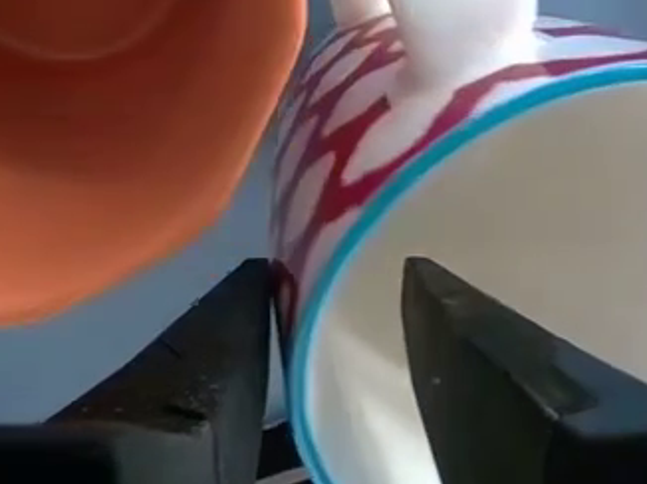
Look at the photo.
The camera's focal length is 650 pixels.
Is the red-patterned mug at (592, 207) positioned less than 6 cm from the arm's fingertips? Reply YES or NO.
YES.
